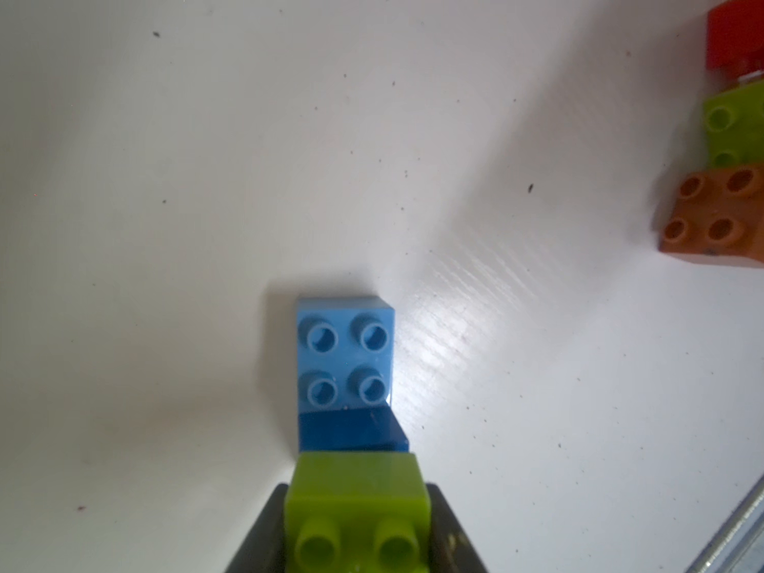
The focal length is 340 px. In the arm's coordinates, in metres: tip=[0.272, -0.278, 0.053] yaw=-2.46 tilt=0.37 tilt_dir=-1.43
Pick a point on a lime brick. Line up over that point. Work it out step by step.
Lime brick: pixel (357, 505)
Where the gripper would land: (357, 500)
Gap right in the picture ≈ -0.004 m
Gap up in the picture ≈ 0.014 m
Picture right, in the arm's axes = (cos(yaw), sin(yaw)) = (cos(-2.46), sin(-2.46)) = (-0.777, -0.630)
Picture up, in the arm's axes = (-sin(yaw), cos(yaw)) = (0.630, -0.777)
Move = gap right × picture right + gap up × picture up = -0.004 × (-0.777, -0.630) + 0.014 × (0.630, -0.777) = (0.012, -0.008) m
New position = tip + move = (0.272, -0.278) + (0.012, -0.008) = (0.284, -0.286) m
Distance to move = √(0.012² + (-0.008)²) = 0.014 m
Lined up before moving (within 0.02 m)? 0.014 < 0.02, so yes
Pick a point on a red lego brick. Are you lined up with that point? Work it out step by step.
Red lego brick: pixel (760, 33)
Where the gripper would land: (357, 500)
Gap right in the picture ≈ 0.146 m
Gap up in the picture ≈ 0.132 m
Picture right, in the arm's axes = (cos(yaw), sin(yaw)) = (cos(-2.46), sin(-2.46)) = (-0.777, -0.630)
Picture up, in the arm's axes = (-sin(yaw), cos(yaw)) = (0.630, -0.777)
Move = gap right × picture right + gap up × picture up = 0.146 × (-0.777, -0.630) + 0.132 × (0.630, -0.777) = (-0.030, -0.195) m
New position = tip + move = (0.272, -0.278) + (-0.030, -0.195) = (0.242, -0.473) m
Distance to move = √((-0.030)² + (-0.195)²) = 0.197 m
Lined up (within 0.02 m)? 0.197 ≥ 0.02, so no
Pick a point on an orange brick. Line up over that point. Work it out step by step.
Orange brick: pixel (743, 210)
Where the gripper would land: (357, 500)
Gap right in the picture ≈ 0.141 m
Gap up in the picture ≈ 0.076 m
Picture right, in the arm's axes = (cos(yaw), sin(yaw)) = (cos(-2.46), sin(-2.46)) = (-0.777, -0.630)
Picture up, in the arm's axes = (-sin(yaw), cos(yaw)) = (0.630, -0.777)
Move = gap right × picture right + gap up × picture up = 0.141 × (-0.777, -0.630) + 0.076 × (0.630, -0.777) = (-0.062, -0.148) m
New position = tip + move = (0.272, -0.278) + (-0.062, -0.148) = (0.210, -0.426) m
Distance to move = √((-0.062)² + (-0.148)²) = 0.160 m
Lined up before moving (within 0.02 m)? 0.160 ≥ 0.02, so no
